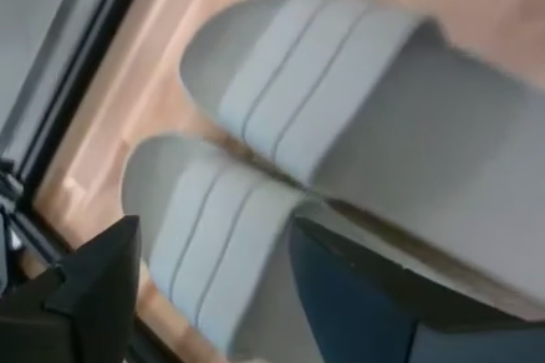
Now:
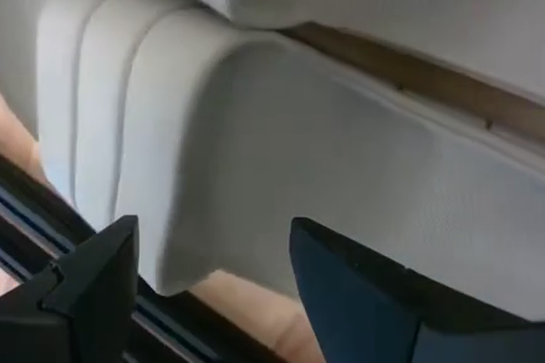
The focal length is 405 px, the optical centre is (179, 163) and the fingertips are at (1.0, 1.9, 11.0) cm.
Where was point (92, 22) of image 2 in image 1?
[219, 180]
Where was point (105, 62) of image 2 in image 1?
[225, 202]
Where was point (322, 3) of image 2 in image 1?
[357, 188]
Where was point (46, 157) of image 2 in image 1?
[157, 259]
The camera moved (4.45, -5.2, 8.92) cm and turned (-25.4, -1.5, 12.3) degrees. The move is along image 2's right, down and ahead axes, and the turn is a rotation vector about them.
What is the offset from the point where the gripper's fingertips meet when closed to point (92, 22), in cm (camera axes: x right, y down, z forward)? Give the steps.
Match in image 1: (219, 180)
Lens distortion: small
Corrected for the turn = (219, 180) rotated by (25.4, 1.5, -12.3) degrees = (216, -19)
Parallax in x = 216 − 92 = 124 px
Pixels from centre = 216 − 179 = 37 px
Depth = (focal length × move right − pixels from centre × move ahead) ÷ parallax = (405 × 4.45 − 37 × 8.92) ÷ 124 = (1802.25 − 330.04) ÷ 124 = 1472.21 ÷ 124 = 11.9 cm
Right of the camera = (x − centre x) × depth ÷ focal length = (92 − 179) × 11.9 ÷ 405 = -2.6 cm
Down from the camera = (y − centre y) × depth ÷ focal length = (22 − 163) × 11.9 ÷ 405 = -4.1 cm
From the fingertips = (right, down, depth) − fingertips = (-2.6, -4.1, 11.9) − (1.0, 1.9, 11.0) = (-3.6, -6.0, 0.9) cm
Would closing now pinch that exact spot? no
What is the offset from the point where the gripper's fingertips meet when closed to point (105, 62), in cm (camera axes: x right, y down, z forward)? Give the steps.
Match in image 1: (225, 202)
Lens distortion: small
Corrected for the turn = (225, 202) rotated by (25.4, 1.5, -12.3) degrees = (227, 5)
Parallax in x = 227 − 105 = 122 px
Pixels from centre = 227 − 179 = 48 px
Depth = (focal length × move right − pixels from centre × move ahead) ÷ parallax = (405 × 4.45 − 48 × 8.92) ÷ 122 = (1802.25 − 428.16) ÷ 122 = 1374.09 ÷ 122 = 11.3 cm
Right of the camera = (x − centre x) × depth ÷ focal length = (105 − 179) × 11.3 ÷ 405 = -2.1 cm
Down from the camera = (y − centre y) × depth ÷ focal length = (62 − 163) × 11.3 ÷ 405 = -2.8 cm
From the fingertips = (right, down, depth) − fingertips = (-2.1, -2.8, 11.3) − (1.0, 1.9, 11.0) = (-3.1, -4.7, 0.3) cm
Would closing now pinch that exact spot? no
